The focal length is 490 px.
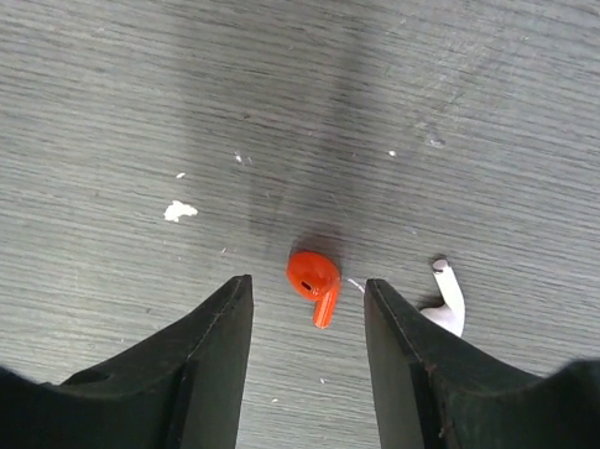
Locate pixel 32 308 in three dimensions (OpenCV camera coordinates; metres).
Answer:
(-0.097, 0.031, 0.178)

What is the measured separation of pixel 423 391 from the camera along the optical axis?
0.068 meters

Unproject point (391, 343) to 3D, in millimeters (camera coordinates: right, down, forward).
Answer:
(18, 23, 94)

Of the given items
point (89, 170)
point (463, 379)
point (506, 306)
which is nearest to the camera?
point (463, 379)

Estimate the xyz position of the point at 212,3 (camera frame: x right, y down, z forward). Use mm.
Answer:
(-21, -54, 120)

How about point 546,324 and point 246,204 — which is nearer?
point 246,204

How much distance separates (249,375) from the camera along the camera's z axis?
0.195 m

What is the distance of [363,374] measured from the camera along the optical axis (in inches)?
7.59

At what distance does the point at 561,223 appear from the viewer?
0.151m

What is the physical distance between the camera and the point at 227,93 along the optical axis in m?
0.132

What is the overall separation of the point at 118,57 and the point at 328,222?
75 mm

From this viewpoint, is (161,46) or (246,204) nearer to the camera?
(161,46)

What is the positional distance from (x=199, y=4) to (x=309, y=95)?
3.5 centimetres

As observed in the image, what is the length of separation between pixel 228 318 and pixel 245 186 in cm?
5.0

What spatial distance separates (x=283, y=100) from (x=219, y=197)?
37 millimetres

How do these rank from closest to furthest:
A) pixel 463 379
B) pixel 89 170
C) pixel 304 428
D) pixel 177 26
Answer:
pixel 463 379 → pixel 177 26 → pixel 89 170 → pixel 304 428

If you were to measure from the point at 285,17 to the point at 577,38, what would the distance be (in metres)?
0.074

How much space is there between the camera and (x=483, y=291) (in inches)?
6.58

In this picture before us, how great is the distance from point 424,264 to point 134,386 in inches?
4.46

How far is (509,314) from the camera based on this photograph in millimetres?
173

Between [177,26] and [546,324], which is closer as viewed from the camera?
[177,26]

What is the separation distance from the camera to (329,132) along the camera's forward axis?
5.40 inches

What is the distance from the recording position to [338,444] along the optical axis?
220 mm
